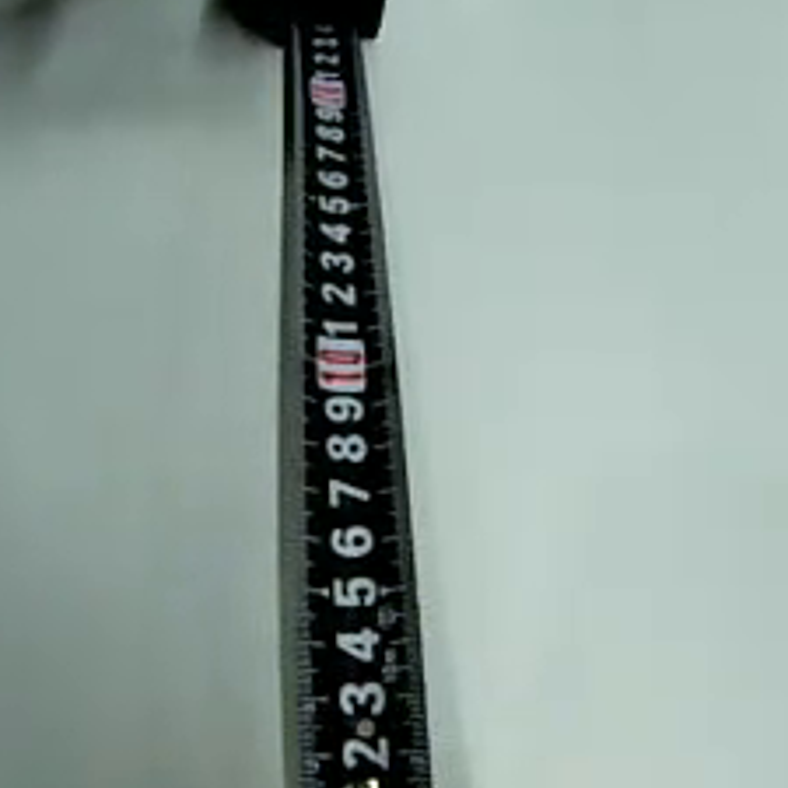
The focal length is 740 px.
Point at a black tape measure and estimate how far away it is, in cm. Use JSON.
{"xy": [355, 628], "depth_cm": 12.5}
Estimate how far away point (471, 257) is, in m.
0.18
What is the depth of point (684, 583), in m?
0.15
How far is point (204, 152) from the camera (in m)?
0.20
